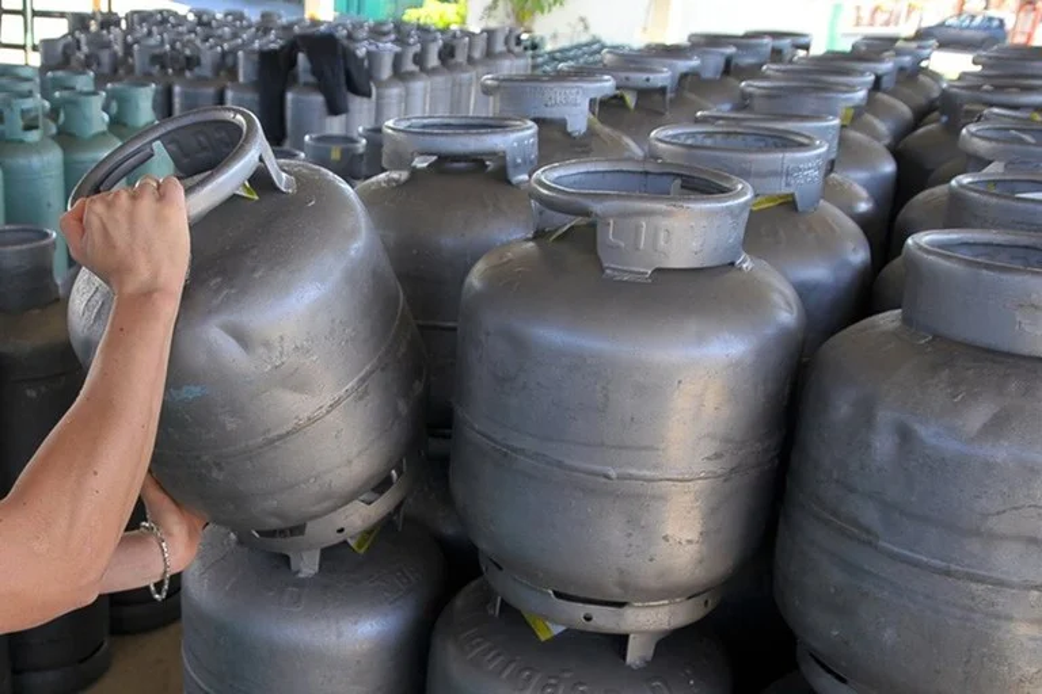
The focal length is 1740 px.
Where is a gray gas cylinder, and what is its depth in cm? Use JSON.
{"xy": [626, 445], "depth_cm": 167.4}
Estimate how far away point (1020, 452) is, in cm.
154.0
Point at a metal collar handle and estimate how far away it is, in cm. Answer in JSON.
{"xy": [194, 155], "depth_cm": 185.6}
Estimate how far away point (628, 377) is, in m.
1.647
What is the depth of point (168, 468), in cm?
173.4
